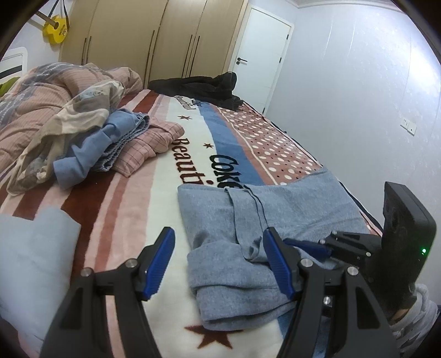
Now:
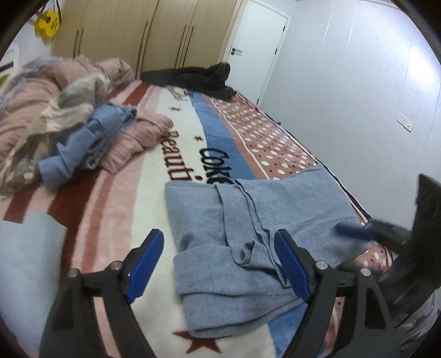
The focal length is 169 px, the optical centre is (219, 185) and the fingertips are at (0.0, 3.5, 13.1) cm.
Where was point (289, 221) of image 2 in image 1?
[293, 224]
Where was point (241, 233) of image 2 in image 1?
[250, 232]
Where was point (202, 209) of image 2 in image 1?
[214, 208]
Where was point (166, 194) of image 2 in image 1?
[179, 196]
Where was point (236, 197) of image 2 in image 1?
[246, 199]
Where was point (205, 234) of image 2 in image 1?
[218, 232]
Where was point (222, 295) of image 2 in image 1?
[235, 287]
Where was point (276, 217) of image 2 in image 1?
[282, 220]
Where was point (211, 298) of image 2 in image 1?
[224, 290]
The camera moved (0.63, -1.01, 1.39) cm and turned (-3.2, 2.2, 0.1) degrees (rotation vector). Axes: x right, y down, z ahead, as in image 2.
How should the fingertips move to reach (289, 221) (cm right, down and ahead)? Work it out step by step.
In image 1: (293, 224)
Lens distortion: small
Corrected for the turn = (293, 224) rotated by (3.2, -2.2, -0.1) degrees = (285, 214)
Shift in y = 214 - 221 = -7 px, too small to triangulate
Depth: about 20.6 cm
Right of the camera: about 9.1 cm
Down from the camera: about 4.7 cm
Offset = (right, down, depth) - fingertips = (9.1, 4.7, 20.6) - (0.0, 3.5, 13.1) = (9.1, 1.2, 7.5) cm
Between the fingers? no
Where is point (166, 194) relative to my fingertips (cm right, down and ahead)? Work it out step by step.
In image 1: (179, 196)
Lens distortion: small
Corrected for the turn = (179, 196) rotated by (3.2, -2.2, -0.1) degrees = (172, 187)
Shift in y = 187 - 194 = -7 px, too small to triangulate
Depth: about 22.3 cm
Right of the camera: about -7.2 cm
Down from the camera: about 1.2 cm
Offset = (right, down, depth) - fingertips = (-7.2, 1.2, 22.3) - (0.0, 3.5, 13.1) = (-7.2, -2.3, 9.2) cm
Between the fingers? no
